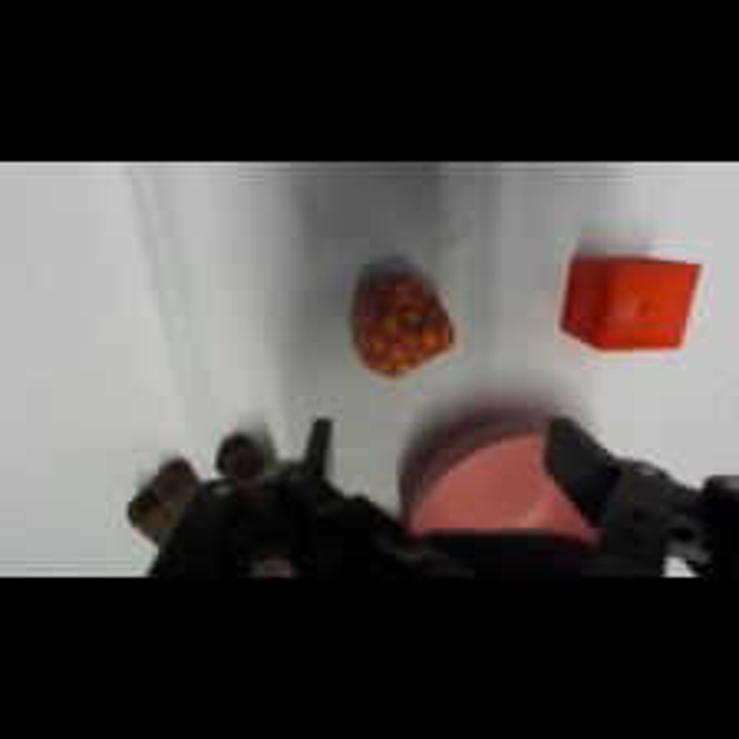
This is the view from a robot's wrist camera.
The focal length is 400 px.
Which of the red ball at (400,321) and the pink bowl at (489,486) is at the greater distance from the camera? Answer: the pink bowl
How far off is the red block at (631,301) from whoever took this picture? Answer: 26.0 cm
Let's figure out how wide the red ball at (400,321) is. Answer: 6.2 cm
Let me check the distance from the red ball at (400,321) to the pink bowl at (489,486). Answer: 19.0 cm
